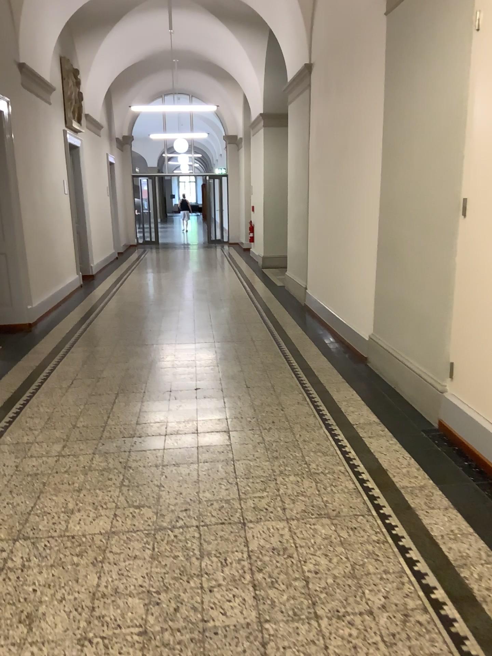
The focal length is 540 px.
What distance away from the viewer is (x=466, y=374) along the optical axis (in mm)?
3207

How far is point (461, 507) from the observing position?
258cm

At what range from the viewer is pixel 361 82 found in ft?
15.2

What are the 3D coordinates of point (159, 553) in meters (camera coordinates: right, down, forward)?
(-0.37, 0.95, 2.28)

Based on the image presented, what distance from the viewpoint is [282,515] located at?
2.55m

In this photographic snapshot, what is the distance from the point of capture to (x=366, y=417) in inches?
144

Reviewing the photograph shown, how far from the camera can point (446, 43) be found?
3.22 metres

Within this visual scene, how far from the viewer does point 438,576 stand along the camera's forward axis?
212 centimetres

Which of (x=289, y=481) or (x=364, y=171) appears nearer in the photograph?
(x=289, y=481)

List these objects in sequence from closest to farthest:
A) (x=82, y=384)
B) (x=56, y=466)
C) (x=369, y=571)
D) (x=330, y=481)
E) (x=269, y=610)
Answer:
(x=269, y=610)
(x=369, y=571)
(x=330, y=481)
(x=56, y=466)
(x=82, y=384)

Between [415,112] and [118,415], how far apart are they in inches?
114

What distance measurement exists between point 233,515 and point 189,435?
924 millimetres

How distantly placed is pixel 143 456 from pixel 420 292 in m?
2.13

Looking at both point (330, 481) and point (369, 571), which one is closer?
point (369, 571)

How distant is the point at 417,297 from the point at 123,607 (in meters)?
2.72

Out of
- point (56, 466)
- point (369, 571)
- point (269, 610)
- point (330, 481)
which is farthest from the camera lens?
point (56, 466)

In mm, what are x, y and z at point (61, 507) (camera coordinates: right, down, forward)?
(-895, 875, 2627)

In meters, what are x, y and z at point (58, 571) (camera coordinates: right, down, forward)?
(-0.75, 0.98, 2.18)

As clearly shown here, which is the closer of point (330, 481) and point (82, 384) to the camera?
point (330, 481)

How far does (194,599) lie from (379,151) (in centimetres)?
365

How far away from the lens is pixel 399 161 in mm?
4039

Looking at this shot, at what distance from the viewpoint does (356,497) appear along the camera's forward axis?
2.69 meters

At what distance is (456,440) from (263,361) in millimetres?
2005
